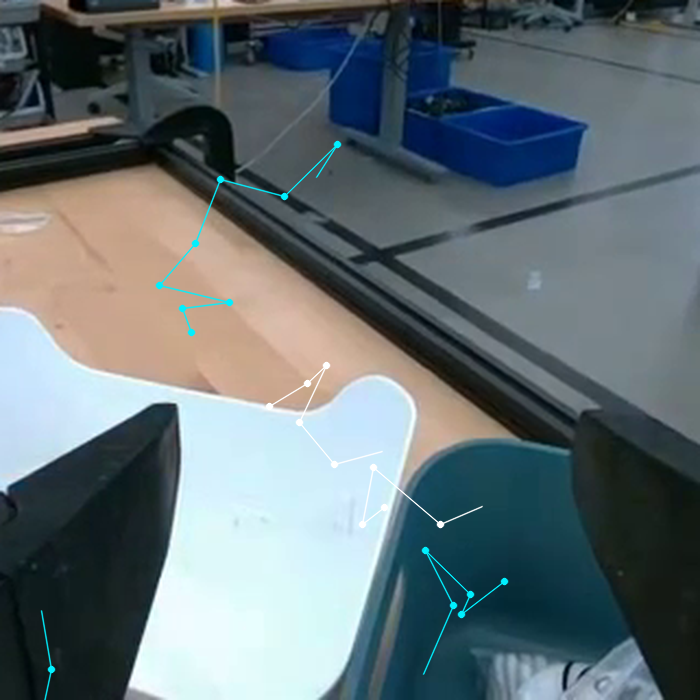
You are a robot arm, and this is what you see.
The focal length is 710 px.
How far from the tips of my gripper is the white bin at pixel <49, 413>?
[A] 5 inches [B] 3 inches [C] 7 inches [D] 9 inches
[D] 9 inches
